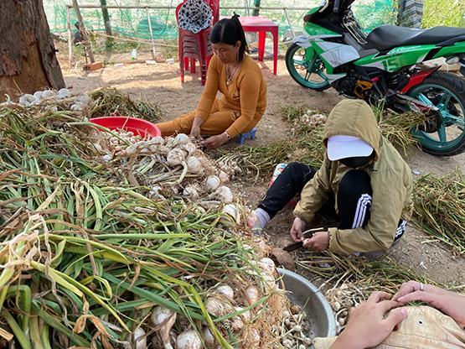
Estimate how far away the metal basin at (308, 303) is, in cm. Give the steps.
Edges: (288, 270), (327, 337)
Physical size ≈ 36.0 cm
Apparent size = √((327 - 288)² + (337 - 270)²) = 78 px
Focal length ≈ 390 px
Distance from the camera = focal length · physical size / apparent size = 390 · 36.0 / 78 = 180.0 cm
